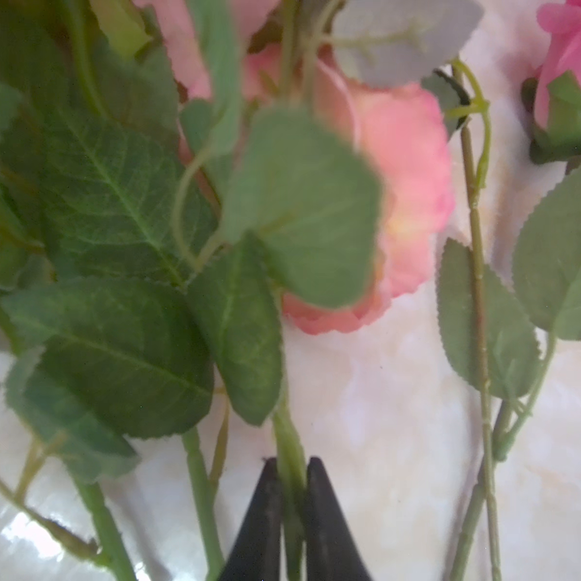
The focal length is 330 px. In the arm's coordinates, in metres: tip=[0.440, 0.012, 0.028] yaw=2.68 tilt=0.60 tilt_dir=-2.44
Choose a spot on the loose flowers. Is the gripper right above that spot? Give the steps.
Loose flowers: at (405, 202)
Spot straight below the gripper: (280, 451)
Gap right in the image ≈ 0.015 m
Gap up in the image ≈ 0.066 m
Image right, in the arm's axes = (cos(yaw), sin(yaw)) = (cos(2.68), sin(2.68)) = (-0.895, 0.445)
Image up, in the arm's axes = (-sin(yaw), cos(yaw)) = (-0.445, -0.895)
Move = gap right × image right + gap up × image up = 0.015 × (-0.895, 0.445) + 0.066 × (-0.445, -0.895) = (-0.043, -0.052) m
Target = tip + move = (0.440, 0.012) + (-0.043, -0.052) = (0.397, -0.040) m
Distance to move = √((-0.043)² + (-0.052)²) = 0.067 m
Lined up (within 0.02 m)? 0.067 ≥ 0.02, so no
